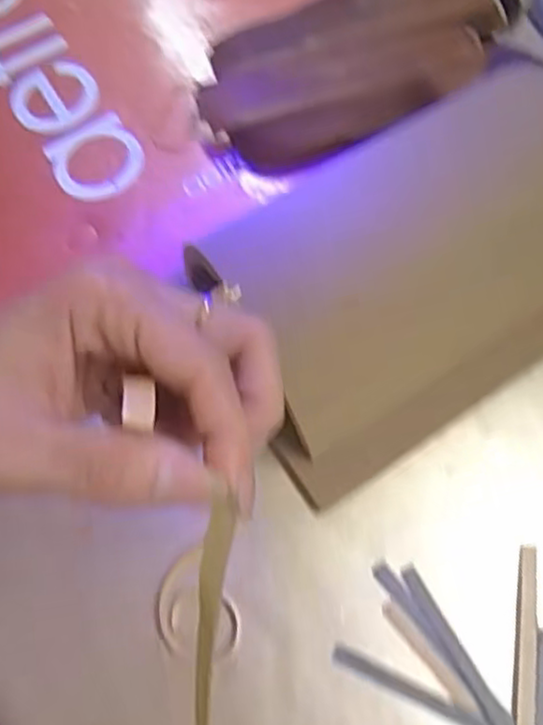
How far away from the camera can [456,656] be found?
345mm

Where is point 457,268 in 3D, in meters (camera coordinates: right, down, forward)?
(0.093, -0.047, 0.339)

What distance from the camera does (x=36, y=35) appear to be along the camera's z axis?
18.93 inches

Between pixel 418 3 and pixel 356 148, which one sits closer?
pixel 356 148

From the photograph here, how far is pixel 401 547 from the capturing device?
361 millimetres

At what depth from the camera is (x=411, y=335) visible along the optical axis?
352 mm

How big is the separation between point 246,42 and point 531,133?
0.201m

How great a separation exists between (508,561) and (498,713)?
0.070m

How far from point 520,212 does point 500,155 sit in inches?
1.13

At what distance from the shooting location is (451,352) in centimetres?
36.2

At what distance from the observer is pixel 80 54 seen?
1.617ft

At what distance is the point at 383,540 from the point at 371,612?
35mm

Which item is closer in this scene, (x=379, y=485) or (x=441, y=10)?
(x=379, y=485)

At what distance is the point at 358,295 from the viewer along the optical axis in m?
0.335

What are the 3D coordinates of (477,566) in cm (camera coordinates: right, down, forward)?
(10.7, 10.3, 35.5)

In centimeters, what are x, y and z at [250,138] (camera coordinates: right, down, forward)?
(-1.2, -14.0, 42.8)

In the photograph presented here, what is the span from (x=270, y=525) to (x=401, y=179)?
18.5cm

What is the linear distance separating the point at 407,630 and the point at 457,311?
16.2 centimetres

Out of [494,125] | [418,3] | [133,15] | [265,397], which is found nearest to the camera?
[265,397]

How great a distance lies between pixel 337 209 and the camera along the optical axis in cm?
33.0

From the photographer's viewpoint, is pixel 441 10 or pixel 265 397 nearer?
pixel 265 397

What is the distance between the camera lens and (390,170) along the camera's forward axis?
0.330m

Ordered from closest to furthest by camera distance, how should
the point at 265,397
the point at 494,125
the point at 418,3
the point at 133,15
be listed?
the point at 265,397
the point at 494,125
the point at 418,3
the point at 133,15
